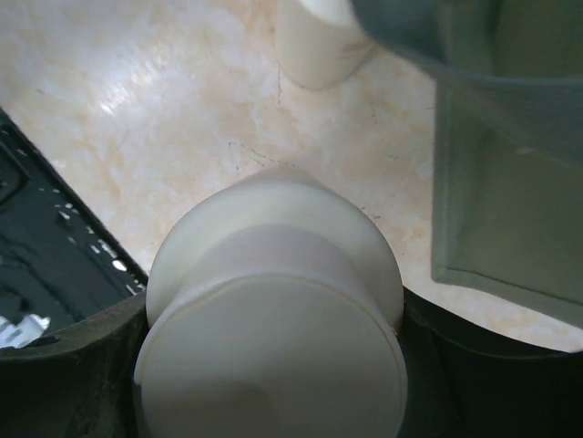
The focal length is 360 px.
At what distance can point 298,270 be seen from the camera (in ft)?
0.268

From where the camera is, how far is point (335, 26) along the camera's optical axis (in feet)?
0.573

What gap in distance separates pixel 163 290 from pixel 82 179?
0.242 meters

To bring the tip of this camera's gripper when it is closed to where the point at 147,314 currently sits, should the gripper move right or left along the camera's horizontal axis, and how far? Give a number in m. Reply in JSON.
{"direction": "left", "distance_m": 0.034}

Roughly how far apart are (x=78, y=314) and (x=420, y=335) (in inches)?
12.20

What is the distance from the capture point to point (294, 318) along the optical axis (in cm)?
8.1

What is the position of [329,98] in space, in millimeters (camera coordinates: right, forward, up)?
(32, 298, 104)

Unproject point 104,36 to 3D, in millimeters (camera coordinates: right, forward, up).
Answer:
(-150, 282, 148)

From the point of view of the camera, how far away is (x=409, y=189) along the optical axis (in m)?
0.311

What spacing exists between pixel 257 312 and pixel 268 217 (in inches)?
1.46

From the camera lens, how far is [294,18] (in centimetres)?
18.9

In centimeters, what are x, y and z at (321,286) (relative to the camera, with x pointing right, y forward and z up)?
(0.7, 8.1, -1.4)

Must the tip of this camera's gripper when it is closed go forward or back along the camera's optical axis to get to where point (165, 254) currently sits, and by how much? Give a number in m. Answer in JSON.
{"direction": "back", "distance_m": 0.042}

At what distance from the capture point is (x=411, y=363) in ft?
0.280

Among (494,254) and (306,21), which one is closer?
(306,21)

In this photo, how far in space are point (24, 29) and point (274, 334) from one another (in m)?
0.336

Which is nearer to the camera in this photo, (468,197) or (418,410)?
(418,410)

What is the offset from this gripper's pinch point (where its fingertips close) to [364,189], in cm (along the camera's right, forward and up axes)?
(6.7, 16.0, 4.8)

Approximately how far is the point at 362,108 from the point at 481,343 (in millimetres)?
261

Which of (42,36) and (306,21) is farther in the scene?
(42,36)

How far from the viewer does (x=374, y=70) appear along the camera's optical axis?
0.297m

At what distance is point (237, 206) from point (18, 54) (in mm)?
295

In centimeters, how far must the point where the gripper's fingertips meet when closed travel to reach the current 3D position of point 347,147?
18.3

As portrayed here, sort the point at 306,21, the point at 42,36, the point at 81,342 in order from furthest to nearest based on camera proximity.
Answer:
1. the point at 42,36
2. the point at 306,21
3. the point at 81,342

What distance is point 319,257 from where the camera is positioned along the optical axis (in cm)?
9.3

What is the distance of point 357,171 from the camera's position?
307 millimetres

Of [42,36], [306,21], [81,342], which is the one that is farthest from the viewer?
[42,36]
